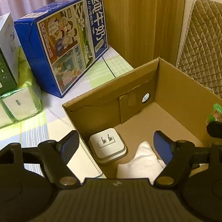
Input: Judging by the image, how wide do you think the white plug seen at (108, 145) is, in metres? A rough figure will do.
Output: The white plug seen at (108, 145) is roughly 0.06 m across.
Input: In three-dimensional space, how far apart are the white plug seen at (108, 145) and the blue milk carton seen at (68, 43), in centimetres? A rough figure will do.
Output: The actual distance between the white plug seen at (108, 145) and the blue milk carton seen at (68, 43) is close to 27 cm.
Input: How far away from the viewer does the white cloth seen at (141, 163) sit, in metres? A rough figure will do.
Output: Along the camera's viewing axis, the white cloth seen at (141, 163) is 0.26 m out.
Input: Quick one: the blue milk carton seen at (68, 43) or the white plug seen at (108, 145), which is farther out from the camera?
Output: Seen from the camera, of the white plug seen at (108, 145) and the blue milk carton seen at (68, 43) the further one is the blue milk carton.
